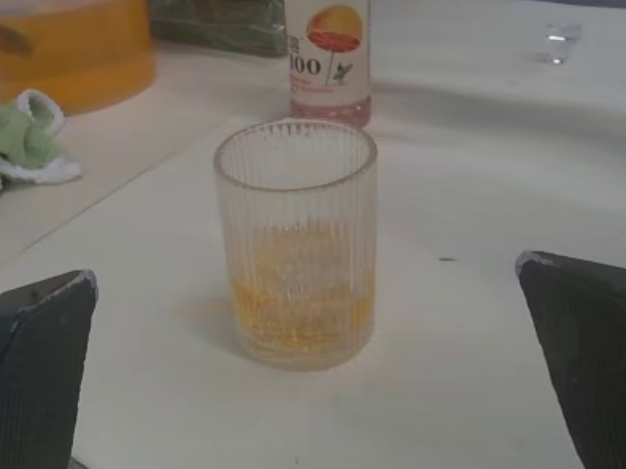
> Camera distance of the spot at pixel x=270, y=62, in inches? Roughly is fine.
The spot at pixel x=270, y=62 sits about 24 in away.
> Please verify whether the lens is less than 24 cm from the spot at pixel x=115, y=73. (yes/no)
no
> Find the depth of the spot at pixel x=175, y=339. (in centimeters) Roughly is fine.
Roughly 30 cm.
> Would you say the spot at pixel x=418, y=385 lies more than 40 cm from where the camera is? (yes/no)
no
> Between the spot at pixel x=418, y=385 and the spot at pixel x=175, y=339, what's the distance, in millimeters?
~115 mm
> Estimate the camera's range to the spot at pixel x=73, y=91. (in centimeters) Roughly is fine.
Depth: 52 cm.
